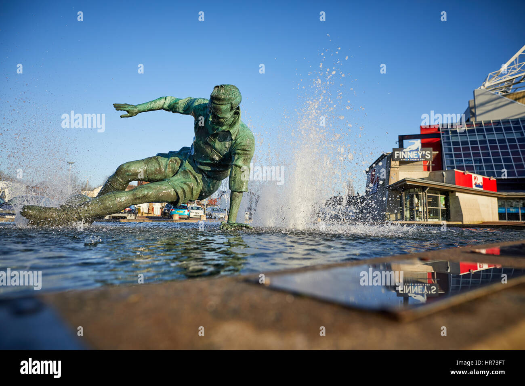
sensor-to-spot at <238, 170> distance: 2.32 m
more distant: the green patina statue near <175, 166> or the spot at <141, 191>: the green patina statue near <175, 166>
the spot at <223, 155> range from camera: 2.40 m
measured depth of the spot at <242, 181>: 2.34 m
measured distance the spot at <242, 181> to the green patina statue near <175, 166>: 0.54 m
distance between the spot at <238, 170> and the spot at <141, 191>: 0.64 m
